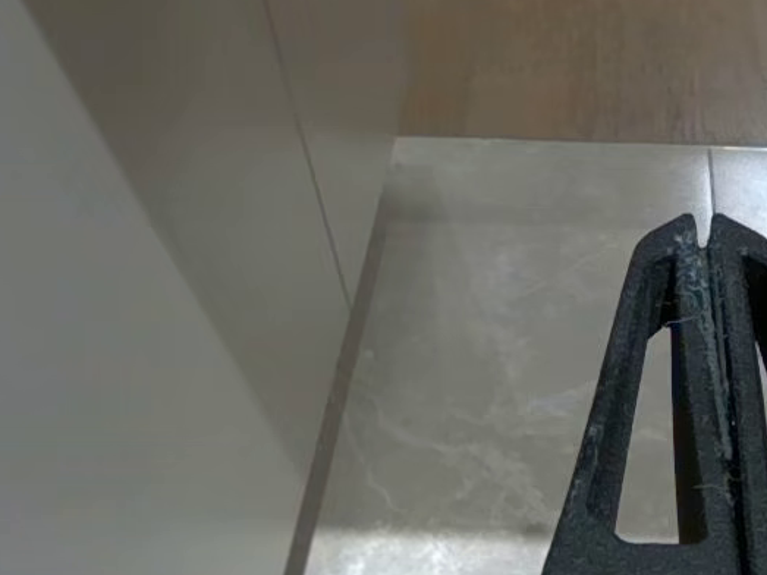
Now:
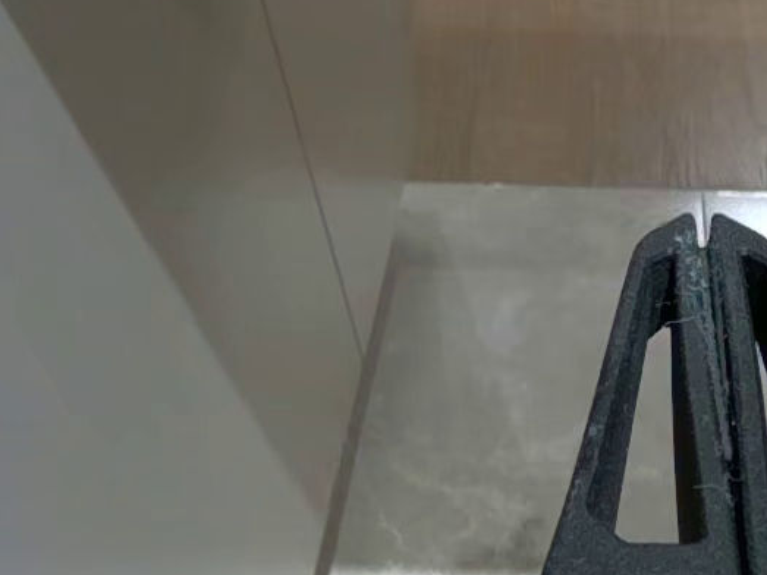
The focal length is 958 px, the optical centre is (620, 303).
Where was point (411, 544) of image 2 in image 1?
[401, 504]
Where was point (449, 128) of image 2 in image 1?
[444, 82]
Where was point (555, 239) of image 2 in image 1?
[554, 194]
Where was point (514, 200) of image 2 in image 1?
[511, 154]
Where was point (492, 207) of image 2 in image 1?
[488, 162]
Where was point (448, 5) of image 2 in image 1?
out of view
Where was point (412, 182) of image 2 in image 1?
[405, 137]
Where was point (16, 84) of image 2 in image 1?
out of view
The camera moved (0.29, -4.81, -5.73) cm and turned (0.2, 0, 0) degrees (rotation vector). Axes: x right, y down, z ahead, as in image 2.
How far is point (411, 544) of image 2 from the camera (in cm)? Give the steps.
Same point in image 1: (401, 504)
Lens distortion: small
Corrected for the turn = (401, 504) rotated by (-0.2, 0, 0) degrees = (401, 507)
Disparity in y = 507 - 544 = -37 px
Pixels from centre = 507 - 303 = 204 px
Depth = (focal length * move down - pixels from centre * move ahead) / disparity = (958 * (-4.81) - 204 * (-5.73)) / (-37) = (-4607.98 - (-1168.92)) / (-37) = -3439.06 / (-37) = 92.9 cm
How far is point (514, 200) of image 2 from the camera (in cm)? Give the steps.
Same point in image 1: (511, 154)
Lens distortion: small
Corrected for the turn = (511, 154) rotated by (-0.2, 0, 0) degrees = (511, 157)
Disparity in y = 157 - 200 = -43 px
Pixels from centre = 157 - 303 = -146 px
Depth = (focal length * move down - pixels from centre * move ahead) / disparity = (958 * (-4.81) - (-146) * (-5.73)) / (-43) = (-4607.98 - 836.58) / (-43) = -5444.56 / (-43) = 126.6 cm
